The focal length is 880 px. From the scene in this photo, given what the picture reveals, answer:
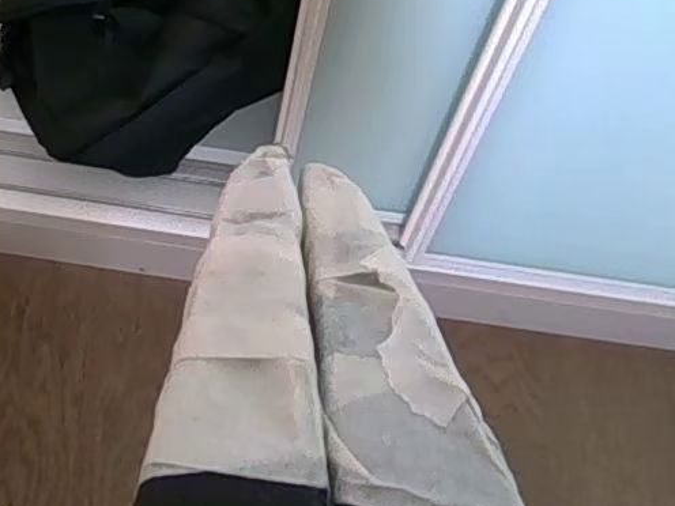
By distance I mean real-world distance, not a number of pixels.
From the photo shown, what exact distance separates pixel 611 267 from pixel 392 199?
0.21m

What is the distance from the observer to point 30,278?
33.49 inches

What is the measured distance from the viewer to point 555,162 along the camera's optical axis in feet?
2.44

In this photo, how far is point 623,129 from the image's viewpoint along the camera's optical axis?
709mm

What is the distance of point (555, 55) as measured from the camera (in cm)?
64.6

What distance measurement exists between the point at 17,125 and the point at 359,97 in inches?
14.19

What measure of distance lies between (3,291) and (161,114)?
0.26 metres

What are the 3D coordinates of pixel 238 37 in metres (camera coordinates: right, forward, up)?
(-0.081, 0.703, 0.175)

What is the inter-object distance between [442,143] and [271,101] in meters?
0.21

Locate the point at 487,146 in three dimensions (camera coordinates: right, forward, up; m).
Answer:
(0.118, 0.730, 0.087)

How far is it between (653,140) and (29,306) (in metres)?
0.57

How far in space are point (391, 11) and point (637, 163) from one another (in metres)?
0.24

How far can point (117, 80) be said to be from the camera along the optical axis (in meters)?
0.74

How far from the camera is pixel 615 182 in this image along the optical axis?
0.76m

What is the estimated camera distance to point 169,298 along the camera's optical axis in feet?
2.86

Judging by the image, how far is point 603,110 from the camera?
0.69 m

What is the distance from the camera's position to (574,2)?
0.61 metres

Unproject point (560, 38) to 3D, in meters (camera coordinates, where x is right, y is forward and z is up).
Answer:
(0.151, 0.633, 0.149)
